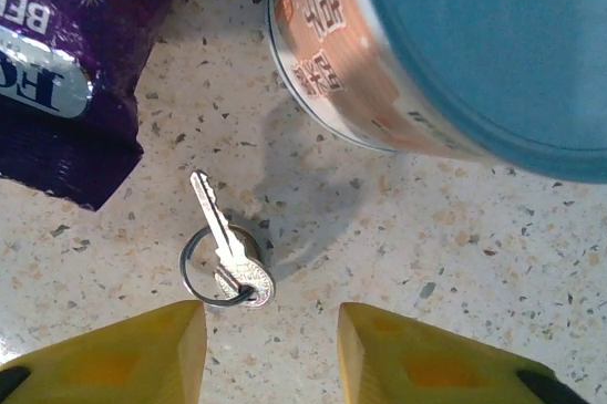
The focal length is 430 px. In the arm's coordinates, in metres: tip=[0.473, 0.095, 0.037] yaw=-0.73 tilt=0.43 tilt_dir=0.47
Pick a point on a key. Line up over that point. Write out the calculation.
Key: pixel (230, 256)
Where the gripper would land: (258, 291)
Error right in the image ≈ -0.008 m
Error up in the image ≈ 0.010 m
Image right, in the arm's axes = (cos(yaw), sin(yaw)) = (cos(-0.73), sin(-0.73)) = (0.745, -0.667)
Image up, in the arm's axes = (-sin(yaw), cos(yaw)) = (0.667, 0.745)
Move = error right × image right + error up × image up = -0.008 × (0.745, -0.667) + 0.010 × (0.667, 0.745) = (0.001, 0.013) m
New position = tip + move = (0.473, 0.095) + (0.001, 0.013) = (0.474, 0.108) m
Length of the move = √(0.001² + 0.013²) = 0.013 m
Already lined up (within 0.02 m)? 0.013 < 0.02, so yes
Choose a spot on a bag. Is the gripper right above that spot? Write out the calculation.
Bag: pixel (9, 35)
Where the gripper would land: (258, 291)
Error right in the image ≈ -0.048 m
Error up in the image ≈ 0.059 m
Image right, in the arm's axes = (cos(yaw), sin(yaw)) = (cos(-0.73), sin(-0.73)) = (0.745, -0.667)
Image up, in the arm's axes = (-sin(yaw), cos(yaw)) = (0.667, 0.745)
Move = error right × image right + error up × image up = -0.048 × (0.745, -0.667) + 0.059 × (0.667, 0.745) = (0.004, 0.076) m
New position = tip + move = (0.473, 0.095) + (0.004, 0.076) = (0.477, 0.171) m
Length of the move = √(0.004² + 0.076²) = 0.076 m
Lined up (within 0.02 m)? 0.076 ≥ 0.02, so no
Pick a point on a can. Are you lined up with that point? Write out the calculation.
Can: pixel (442, 22)
Where the gripper would land: (258, 291)
Error right in the image ≈ 0.015 m
Error up in the image ≈ 0.055 m
Image right, in the arm's axes = (cos(yaw), sin(yaw)) = (cos(-0.73), sin(-0.73)) = (0.745, -0.667)
Image up, in the arm's axes = (-sin(yaw), cos(yaw)) = (0.667, 0.745)
Move = error right × image right + error up × image up = 0.015 × (0.745, -0.667) + 0.055 × (0.667, 0.745) = (0.048, 0.031) m
New position = tip + move = (0.473, 0.095) + (0.048, 0.031) = (0.521, 0.126) m
Length of the move = √(0.048² + 0.031²) = 0.057 m
Lined up (within 0.02 m)? 0.057 ≥ 0.02, so no
